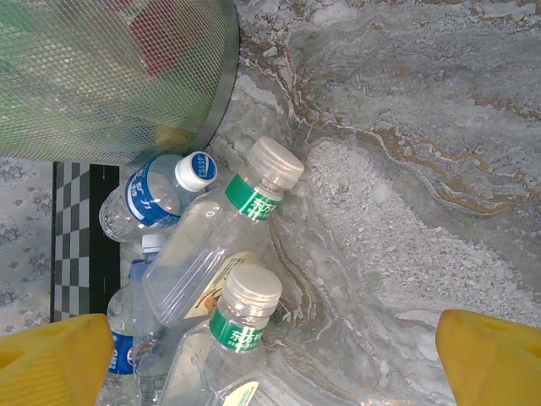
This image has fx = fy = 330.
* **the blue-capped bottle located at (x=153, y=200) depth:** 0.288 m
* **the white-capped bottle located at (x=221, y=359) vertical offset from gripper line, end-effector frame:** down 0.123 m
* **the white-capped bottle located at (x=221, y=359) L/R of the gripper:** left
* **required lateral move for the blue-capped bottle located at (x=153, y=200):** left
* **fingertip plane to the white-capped bottle located at (x=221, y=359):** 0.091 m
